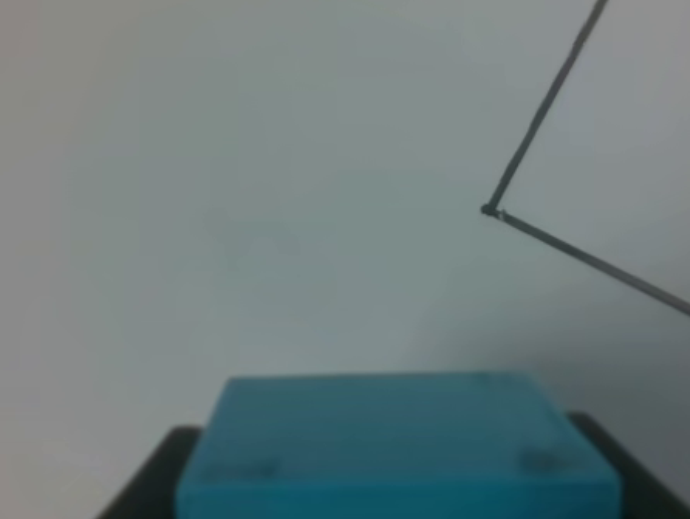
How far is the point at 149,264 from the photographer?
280mm

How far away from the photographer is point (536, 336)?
0.832 feet

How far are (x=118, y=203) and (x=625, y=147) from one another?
149 mm

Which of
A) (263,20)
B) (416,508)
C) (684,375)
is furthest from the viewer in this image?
(263,20)

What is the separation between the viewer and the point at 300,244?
272mm

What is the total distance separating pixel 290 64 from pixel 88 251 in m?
0.083

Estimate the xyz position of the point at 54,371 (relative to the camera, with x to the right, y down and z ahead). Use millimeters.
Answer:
(-85, 33, 280)

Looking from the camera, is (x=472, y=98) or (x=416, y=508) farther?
(x=472, y=98)

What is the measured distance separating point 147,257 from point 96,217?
0.022 m

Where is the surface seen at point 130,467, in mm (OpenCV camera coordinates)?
(-61, 59, 270)

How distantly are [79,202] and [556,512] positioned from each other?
0.212 metres

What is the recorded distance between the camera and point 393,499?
0.110 m

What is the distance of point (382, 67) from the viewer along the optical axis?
10.85 inches

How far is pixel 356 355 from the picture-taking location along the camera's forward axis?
263mm

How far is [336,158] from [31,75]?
0.345 feet

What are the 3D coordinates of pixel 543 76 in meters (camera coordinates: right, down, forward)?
(0.056, -0.051, 0.264)

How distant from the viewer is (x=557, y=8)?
26.7 centimetres

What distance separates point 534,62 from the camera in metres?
0.266

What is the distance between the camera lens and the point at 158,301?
0.277m

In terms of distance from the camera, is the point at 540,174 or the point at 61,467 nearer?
the point at 61,467

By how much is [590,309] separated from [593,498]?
147 millimetres

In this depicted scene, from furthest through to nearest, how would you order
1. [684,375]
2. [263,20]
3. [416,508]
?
[263,20] > [684,375] > [416,508]

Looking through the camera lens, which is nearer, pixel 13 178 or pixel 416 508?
pixel 416 508
